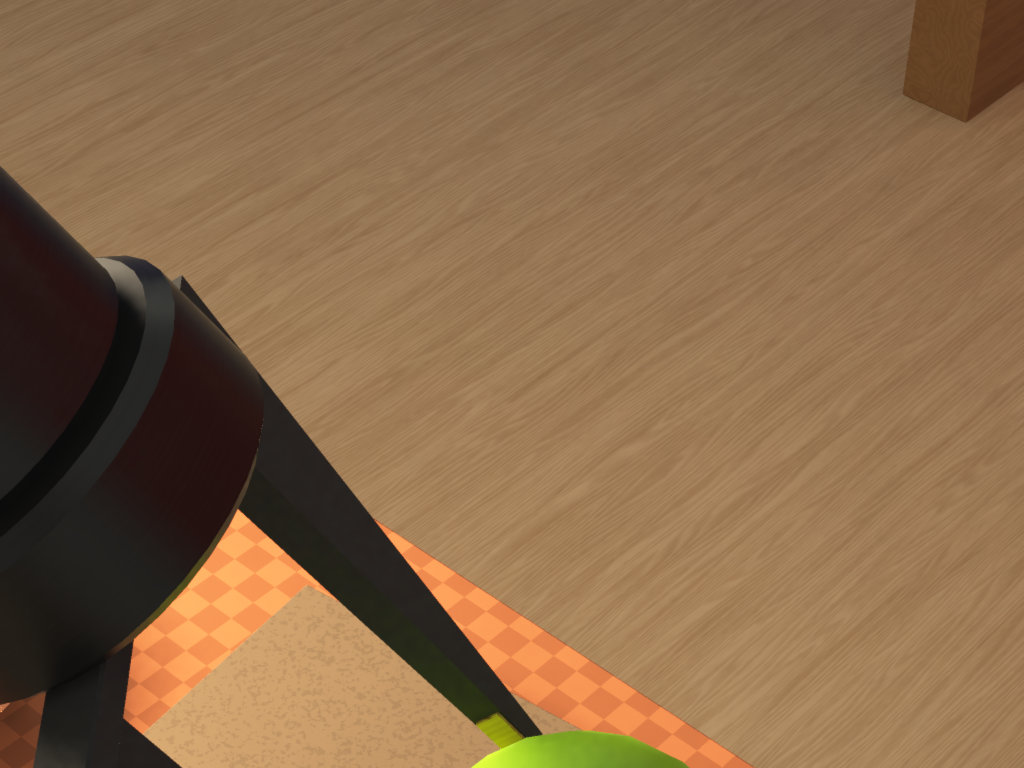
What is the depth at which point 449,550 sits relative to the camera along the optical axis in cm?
231.1

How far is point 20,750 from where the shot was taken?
906 millimetres

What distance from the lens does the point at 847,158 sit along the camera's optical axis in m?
2.863

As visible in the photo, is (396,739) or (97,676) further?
(396,739)

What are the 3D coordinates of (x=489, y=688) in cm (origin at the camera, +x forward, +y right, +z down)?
(44.6, -0.4, 5.9)

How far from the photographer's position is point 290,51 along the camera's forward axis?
3041 millimetres

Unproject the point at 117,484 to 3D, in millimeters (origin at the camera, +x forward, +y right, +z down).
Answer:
(320, -55, 14)

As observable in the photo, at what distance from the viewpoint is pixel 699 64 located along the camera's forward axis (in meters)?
3.029

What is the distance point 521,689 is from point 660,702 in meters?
1.241

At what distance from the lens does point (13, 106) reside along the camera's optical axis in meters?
2.930

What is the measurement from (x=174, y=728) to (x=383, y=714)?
0.081 meters

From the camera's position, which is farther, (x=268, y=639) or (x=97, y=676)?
(x=268, y=639)

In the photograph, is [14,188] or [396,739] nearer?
[14,188]

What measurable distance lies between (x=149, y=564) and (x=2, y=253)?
1.91 inches

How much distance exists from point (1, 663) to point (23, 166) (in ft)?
8.440

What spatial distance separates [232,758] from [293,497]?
0.486 m

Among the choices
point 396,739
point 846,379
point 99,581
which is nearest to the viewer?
point 99,581

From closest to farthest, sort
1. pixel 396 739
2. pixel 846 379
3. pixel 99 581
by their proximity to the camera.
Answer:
1. pixel 99 581
2. pixel 396 739
3. pixel 846 379

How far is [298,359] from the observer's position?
100.11 inches

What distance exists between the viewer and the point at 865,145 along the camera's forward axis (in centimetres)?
288.6

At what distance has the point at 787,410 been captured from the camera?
248.6 centimetres

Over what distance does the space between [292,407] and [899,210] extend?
80.3 cm

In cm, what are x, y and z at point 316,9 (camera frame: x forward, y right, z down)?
(312.5, -26.7, -51.1)
